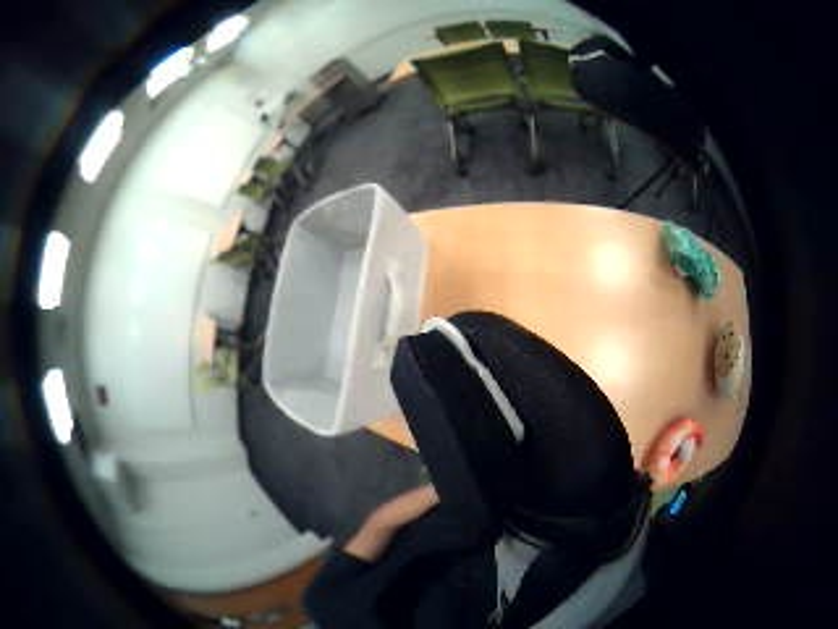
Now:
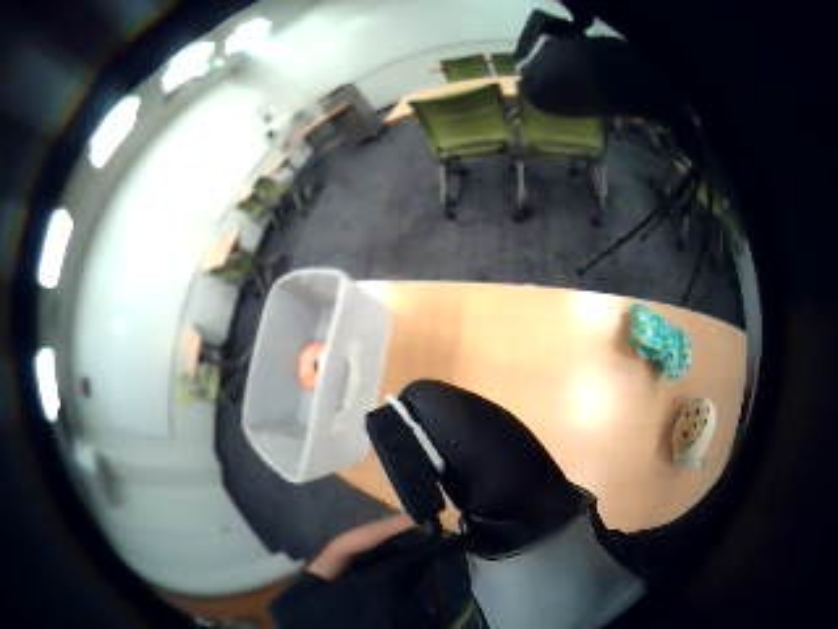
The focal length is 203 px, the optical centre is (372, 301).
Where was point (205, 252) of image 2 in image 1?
[211, 240]
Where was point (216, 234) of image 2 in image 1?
[219, 220]
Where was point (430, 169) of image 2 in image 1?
[437, 130]
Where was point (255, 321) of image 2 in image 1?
[268, 298]
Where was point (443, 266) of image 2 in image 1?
hidden
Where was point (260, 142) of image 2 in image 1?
[254, 127]
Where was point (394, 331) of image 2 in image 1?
[428, 262]
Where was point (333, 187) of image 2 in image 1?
[336, 160]
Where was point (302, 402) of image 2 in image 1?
[329, 356]
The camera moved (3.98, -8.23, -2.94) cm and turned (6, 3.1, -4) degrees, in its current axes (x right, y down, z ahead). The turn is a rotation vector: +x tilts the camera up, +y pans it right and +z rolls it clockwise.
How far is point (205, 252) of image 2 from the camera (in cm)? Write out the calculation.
Same point in image 1: (211, 240)
Lens distortion: too large to triangulate
Depth by eye ≈ 178.9 cm
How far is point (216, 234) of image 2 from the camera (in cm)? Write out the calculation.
Same point in image 1: (219, 220)
Lens distortion: too large to triangulate
Depth by eye ≈ 186.7 cm
